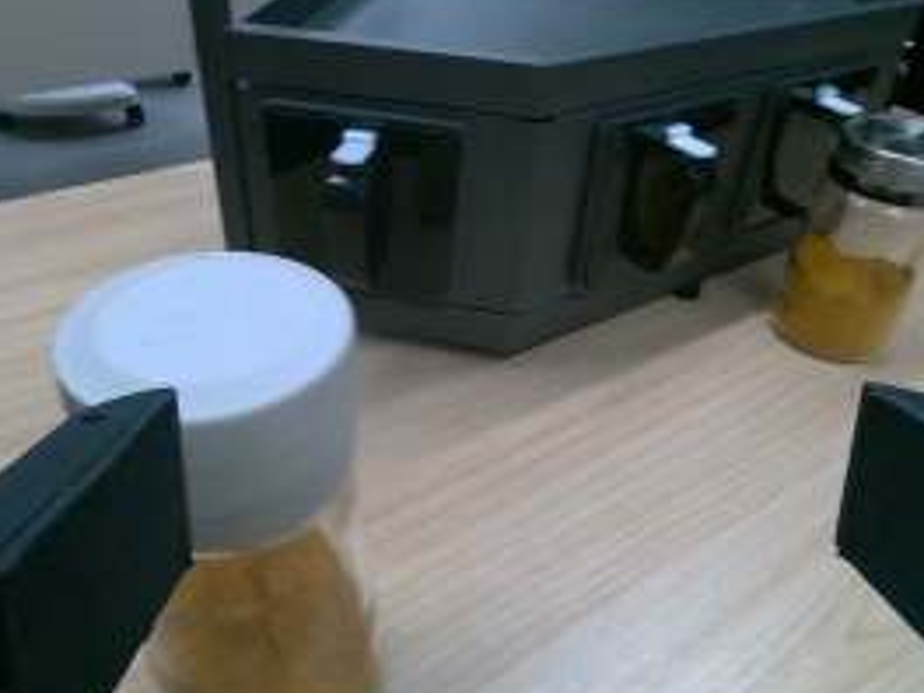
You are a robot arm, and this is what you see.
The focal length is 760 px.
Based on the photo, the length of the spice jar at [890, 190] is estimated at 12cm.
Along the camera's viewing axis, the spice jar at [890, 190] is 33cm out.
